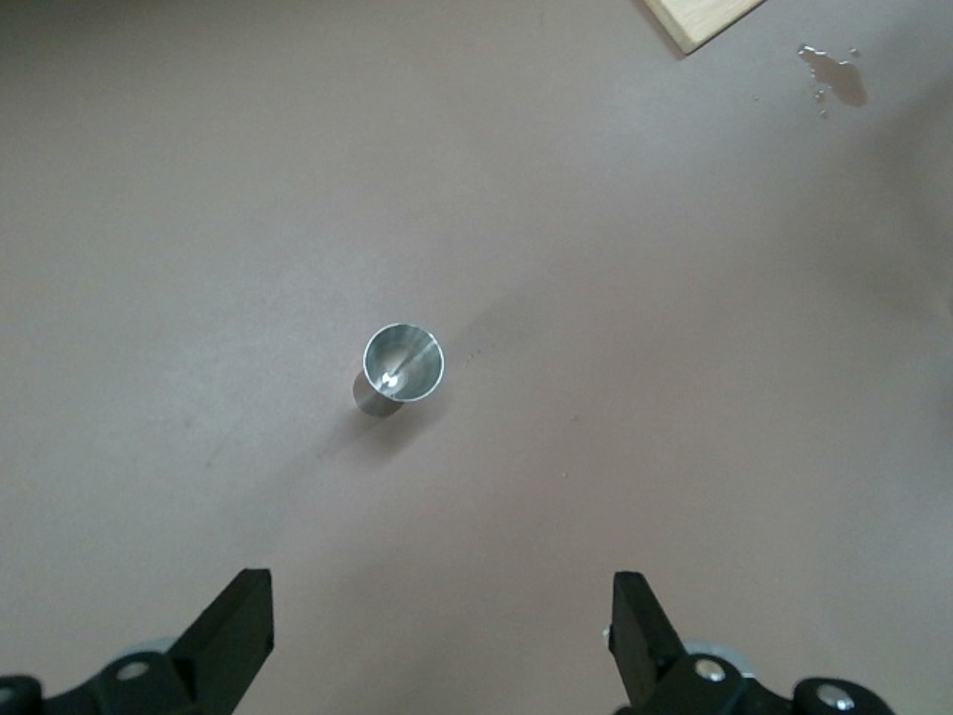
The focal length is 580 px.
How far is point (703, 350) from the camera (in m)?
0.55
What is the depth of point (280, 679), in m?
0.40
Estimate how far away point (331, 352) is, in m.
0.45
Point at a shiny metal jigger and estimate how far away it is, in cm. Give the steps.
Position in the image: (395, 349)
Endpoints: (363, 360), (436, 384)
Apparent size = sqrt((436 - 363)**2 + (384 - 360)**2) = 77 px
Real size ~ 4.7 cm
Depth = focal length * real size / apparent size = 580 * 4.7 / 77 = 35.4 cm
